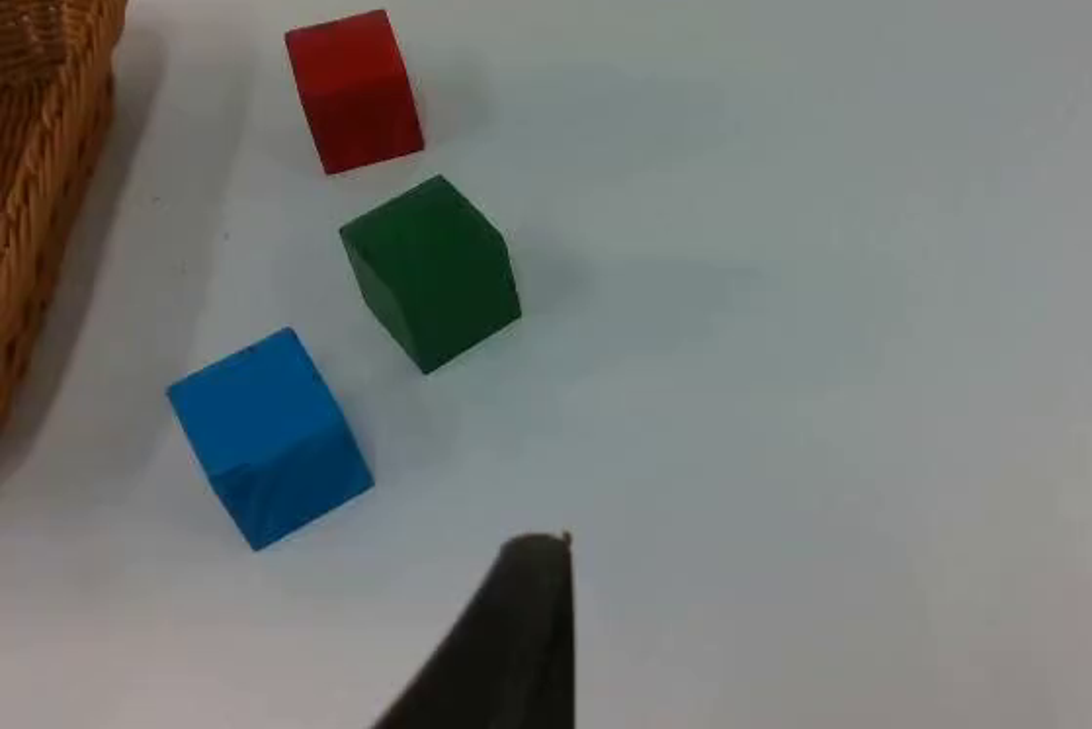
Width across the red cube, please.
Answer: 0.047m
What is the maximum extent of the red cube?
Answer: 0.069m
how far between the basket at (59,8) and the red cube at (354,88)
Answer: 0.173m
